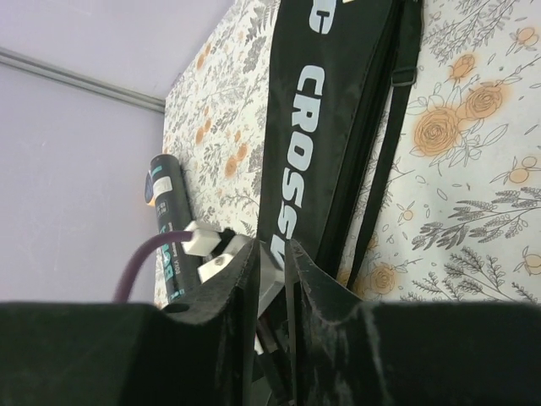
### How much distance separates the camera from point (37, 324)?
Roughly 3.3 cm

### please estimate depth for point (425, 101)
Roughly 30.0 cm

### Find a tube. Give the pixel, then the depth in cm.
(169, 211), 64.9 cm

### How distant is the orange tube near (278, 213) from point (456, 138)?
Orange tube not visible

